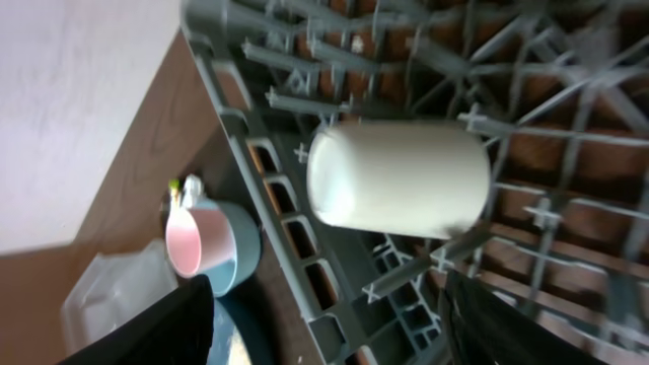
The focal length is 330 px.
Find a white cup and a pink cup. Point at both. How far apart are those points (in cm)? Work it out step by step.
White cup: pixel (398, 175), depth ≈ 16.5 cm
Pink cup: pixel (199, 231), depth ≈ 34.9 cm
Difference across the image ≈ 17.7 cm
Depth difference = 34.9 - 16.5 = 18.4 cm
Total distance = √(difference across the image² + depth difference²) = √(17.7² + 18.4²) = 25.5 cm
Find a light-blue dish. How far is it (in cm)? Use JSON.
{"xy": [226, 275], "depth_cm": 41.2}
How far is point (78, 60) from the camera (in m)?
0.503
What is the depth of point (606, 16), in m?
0.185
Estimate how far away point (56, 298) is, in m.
0.978
